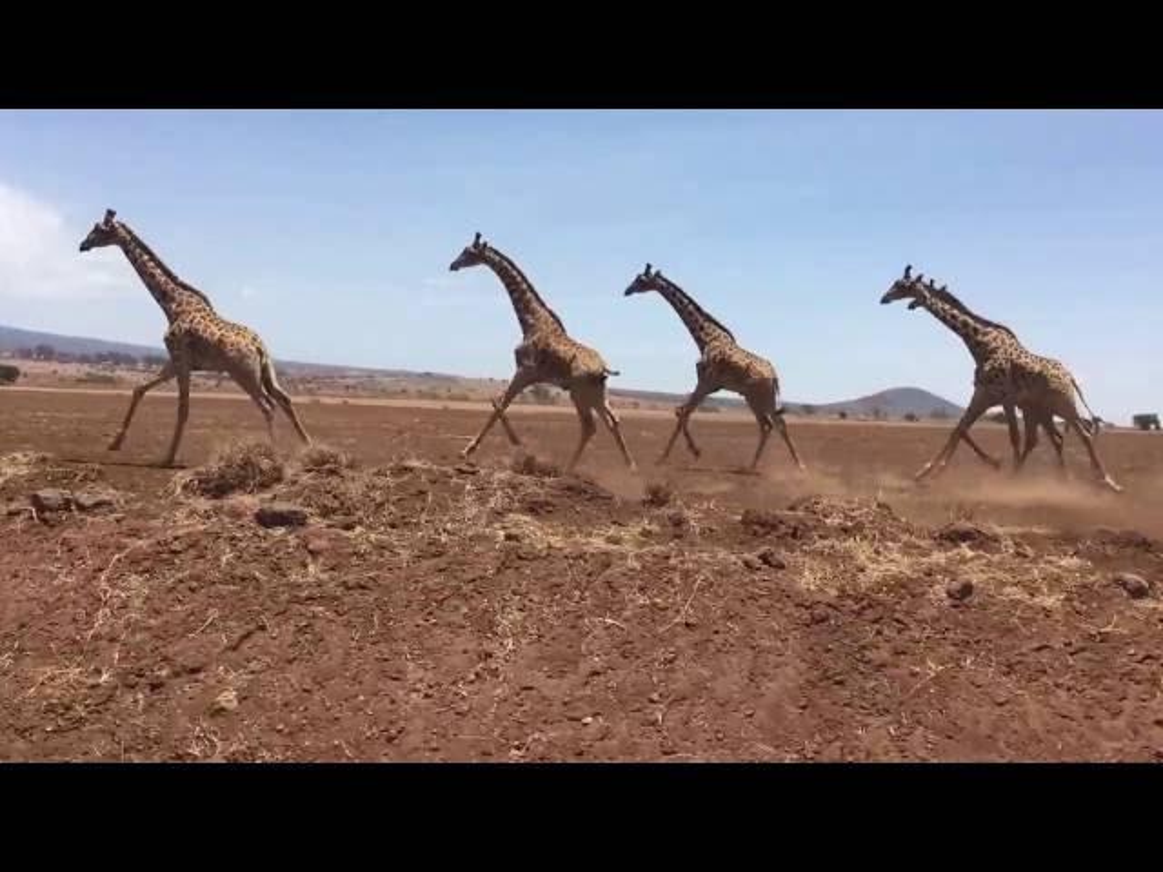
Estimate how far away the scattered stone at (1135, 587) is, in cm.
932.8
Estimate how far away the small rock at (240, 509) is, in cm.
1031.2
